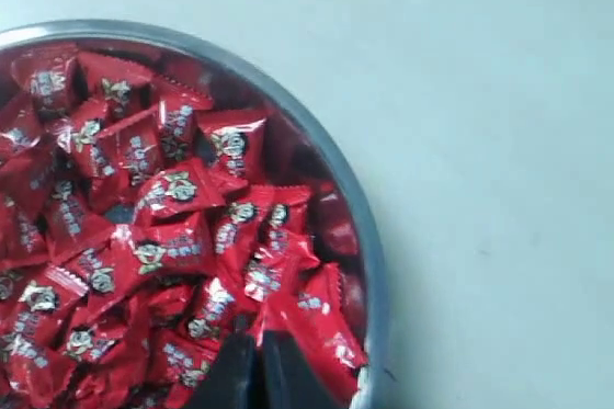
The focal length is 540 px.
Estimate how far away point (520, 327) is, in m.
0.253
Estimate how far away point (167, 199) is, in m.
0.224
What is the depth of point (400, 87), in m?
0.272
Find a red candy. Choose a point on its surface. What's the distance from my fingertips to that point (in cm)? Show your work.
Where the fingertips would meet: at (258, 370), depth ≈ 12.0 cm
Red candy: at (235, 132), depth ≈ 23.4 cm
Forward = object depth - fingertip depth = 23.4 - 12.0 = 11.4 cm
Right of the fingertips ≈ -1.1 cm
Down from the fingertips ≈ -7.3 cm
Straight-line distance = √(forward² + right² + down²) = √(11.4² + (-1.1)² + (-7.3)²) = 13.6 cm
